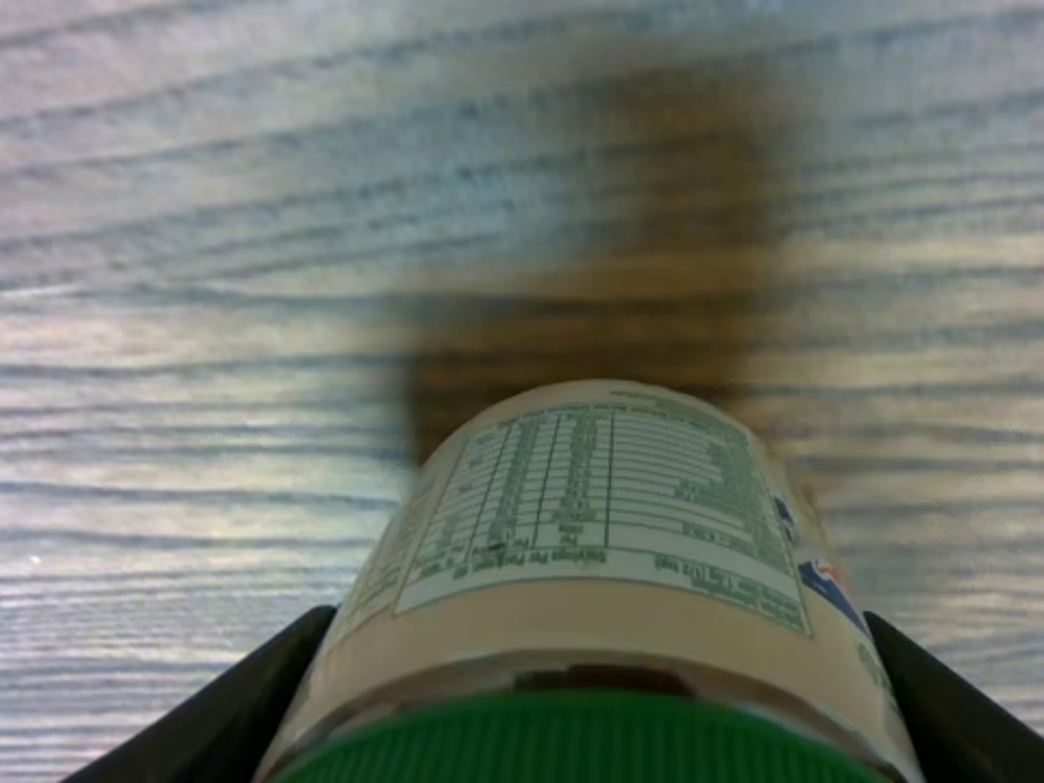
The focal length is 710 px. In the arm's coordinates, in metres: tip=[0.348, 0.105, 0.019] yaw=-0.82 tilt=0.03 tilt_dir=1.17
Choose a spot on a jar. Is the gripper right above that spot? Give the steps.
Jar: at (597, 523)
Spot straight below the gripper: (604, 536)
Gap right in the image ≈ 0.000 m
Gap up in the image ≈ 0.028 m
Image right, in the arm's axes = (cos(yaw), sin(yaw)) = (cos(-0.82), sin(-0.82)) = (0.682, -0.731)
Image up, in the arm's axes = (-sin(yaw), cos(yaw)) = (0.731, 0.682)
Move = gap right · image right + gap up · image up = 0.000 · (0.682, -0.731) + 0.028 · (0.731, 0.682) = (0.020, 0.019) m
Goal = tip + move = (0.348, 0.105) + (0.020, 0.019) = (0.368, 0.124) m
Length of the move = √(0.020² + 0.019²) = 0.028 m
Lined up (within 0.02 m)? 0.028 ≥ 0.02, so no
